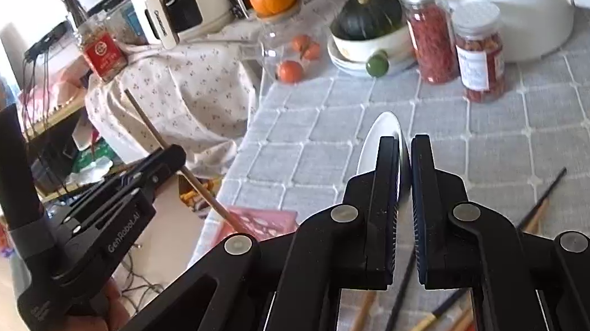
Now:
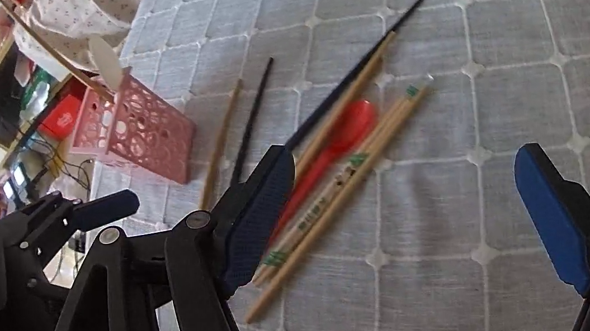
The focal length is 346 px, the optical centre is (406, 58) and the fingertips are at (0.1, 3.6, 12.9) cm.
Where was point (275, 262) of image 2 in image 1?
out of view
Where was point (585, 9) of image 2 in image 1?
out of view
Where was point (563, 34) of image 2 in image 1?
out of view
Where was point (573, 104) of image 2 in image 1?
out of view
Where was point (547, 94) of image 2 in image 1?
out of view
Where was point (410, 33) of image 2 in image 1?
[559, 200]
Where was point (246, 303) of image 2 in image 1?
out of view
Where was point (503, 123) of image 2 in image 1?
out of view
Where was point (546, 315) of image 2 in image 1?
out of view
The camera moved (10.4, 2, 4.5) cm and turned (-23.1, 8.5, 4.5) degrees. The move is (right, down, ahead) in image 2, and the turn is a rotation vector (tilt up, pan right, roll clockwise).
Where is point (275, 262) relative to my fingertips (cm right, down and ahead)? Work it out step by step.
Match in image 1: out of view, so can't triangulate
Depth by eye ≈ 20.6 cm
Right of the camera ≈ -9.5 cm
Down from the camera ≈ 14.8 cm
From the fingertips = (right, down, depth) − fingertips = (-9.5, 14.8, 20.6) − (0.1, 3.6, 12.9) = (-9.6, 11.2, 7.7) cm
Between the fingers? no
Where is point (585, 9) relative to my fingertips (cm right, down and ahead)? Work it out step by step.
Match in image 1: out of view, so can't triangulate
Depth by eye ≈ 27.4 cm
Right of the camera ≈ 15.8 cm
Down from the camera ≈ -4.3 cm
From the fingertips = (right, down, depth) − fingertips = (15.8, -4.3, 27.4) − (0.1, 3.6, 12.9) = (15.7, -7.9, 14.5) cm
Between the fingers? no
